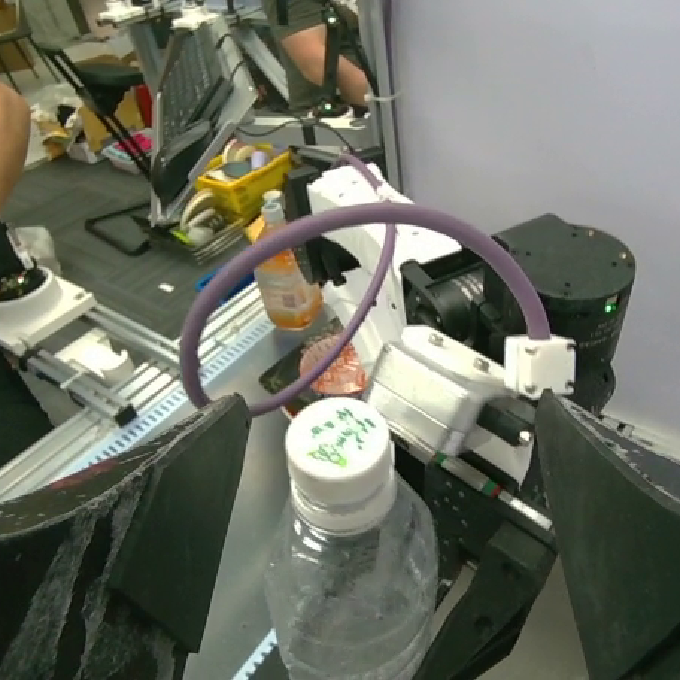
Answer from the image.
**Question:** Horizontally in the frame, is the hand to the right or left of the bottle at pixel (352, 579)?
**Answer:** right

**Question:** With respect to the picture, does the white cap at pixel (339, 445) head down or up to reach the bottle?
**Answer:** down

**Question:** Holding the white cap at pixel (339, 445) in place, does the gripper have to shift left to align with it horizontally?
**Answer:** yes

